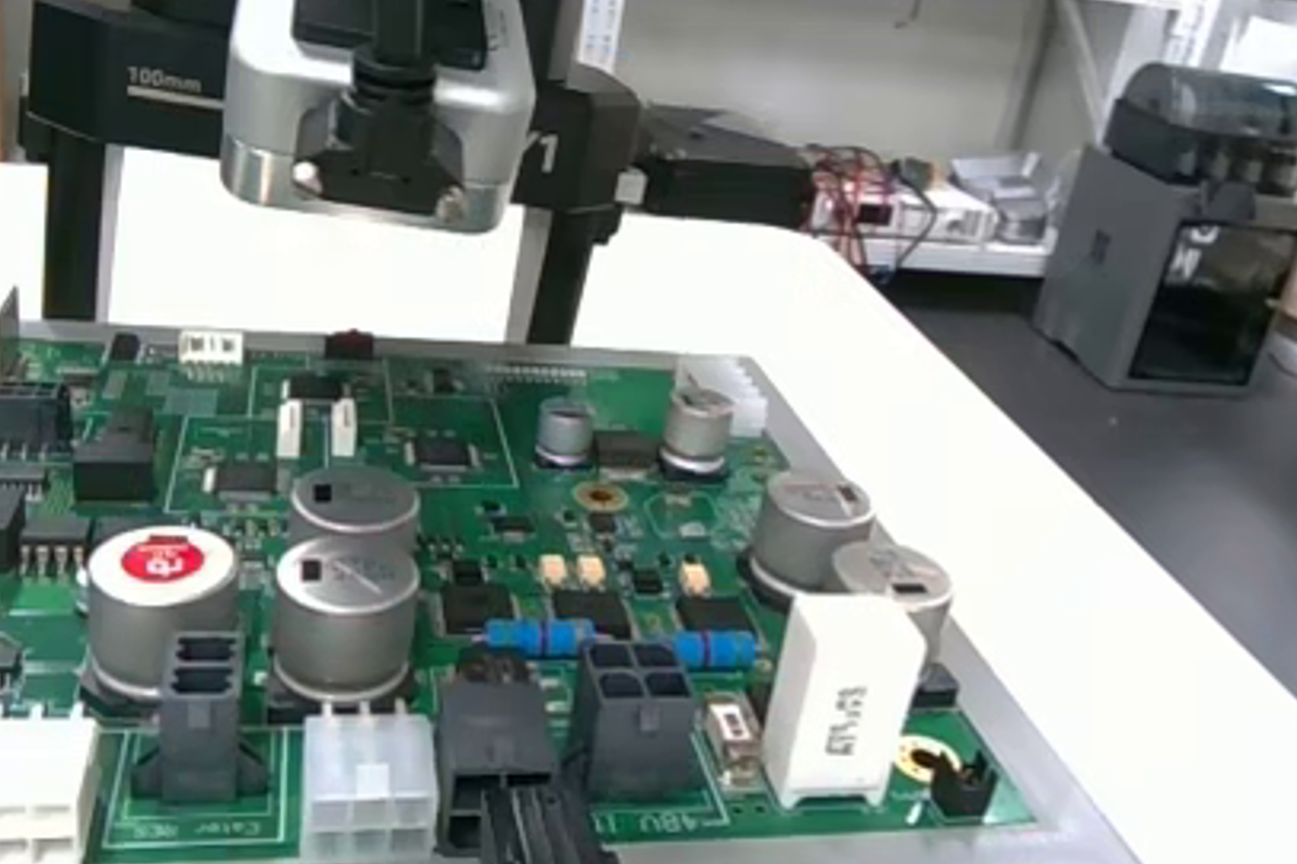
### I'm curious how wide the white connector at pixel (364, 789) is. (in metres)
0.014 metres

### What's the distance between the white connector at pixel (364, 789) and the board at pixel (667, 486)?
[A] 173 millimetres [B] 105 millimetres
B

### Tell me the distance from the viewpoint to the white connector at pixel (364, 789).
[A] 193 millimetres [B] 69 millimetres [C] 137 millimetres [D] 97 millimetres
C

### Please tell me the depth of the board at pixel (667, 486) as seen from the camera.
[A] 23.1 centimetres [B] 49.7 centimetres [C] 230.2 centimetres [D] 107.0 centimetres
A

